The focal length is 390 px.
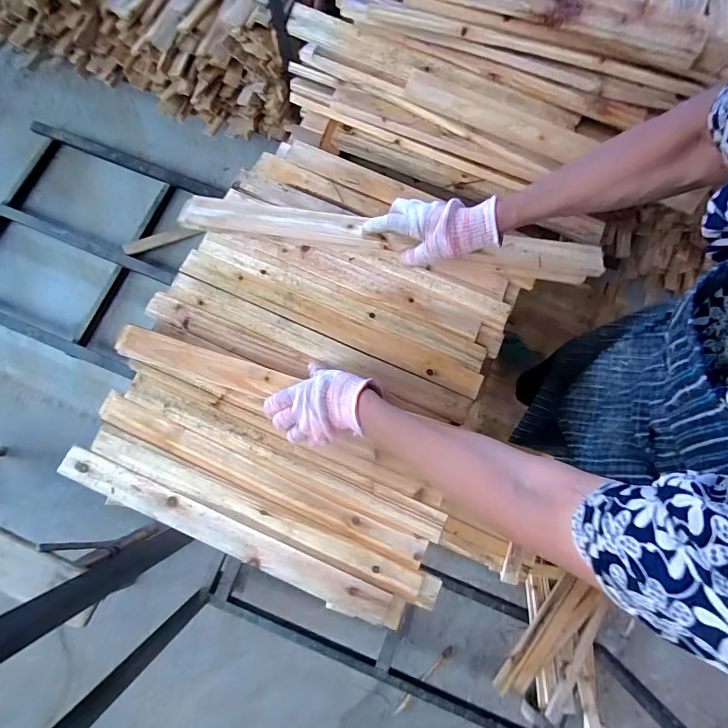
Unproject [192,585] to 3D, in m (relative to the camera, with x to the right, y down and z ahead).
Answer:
(-0.747, 0.968, 1.699)

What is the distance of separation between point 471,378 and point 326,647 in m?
1.445

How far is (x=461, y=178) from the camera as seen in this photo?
67.9 cm

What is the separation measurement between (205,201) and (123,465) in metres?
0.396

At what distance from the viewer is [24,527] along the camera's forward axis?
172.1 centimetres

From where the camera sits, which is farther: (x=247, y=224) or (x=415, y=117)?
(x=415, y=117)

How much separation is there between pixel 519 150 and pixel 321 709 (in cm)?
215.6

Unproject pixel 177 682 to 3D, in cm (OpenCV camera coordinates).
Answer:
(-79.2, 135.0, 165.1)

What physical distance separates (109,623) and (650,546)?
208.2cm

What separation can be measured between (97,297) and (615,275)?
2.294m

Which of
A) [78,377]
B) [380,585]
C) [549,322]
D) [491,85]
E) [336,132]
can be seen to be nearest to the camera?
[380,585]

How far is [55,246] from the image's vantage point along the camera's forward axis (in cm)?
185.6

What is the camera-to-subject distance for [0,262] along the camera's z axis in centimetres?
192.3

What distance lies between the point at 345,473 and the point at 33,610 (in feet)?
1.740

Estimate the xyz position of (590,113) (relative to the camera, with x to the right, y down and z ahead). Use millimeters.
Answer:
(337, -373, 579)

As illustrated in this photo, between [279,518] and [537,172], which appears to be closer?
[279,518]

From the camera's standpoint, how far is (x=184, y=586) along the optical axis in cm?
169.3

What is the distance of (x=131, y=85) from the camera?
71.49 inches

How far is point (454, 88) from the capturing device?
23.97 inches

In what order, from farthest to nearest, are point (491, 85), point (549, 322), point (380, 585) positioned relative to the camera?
point (549, 322), point (491, 85), point (380, 585)

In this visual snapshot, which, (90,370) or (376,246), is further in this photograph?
(90,370)

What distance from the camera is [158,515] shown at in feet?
1.779

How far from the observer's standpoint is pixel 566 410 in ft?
2.203
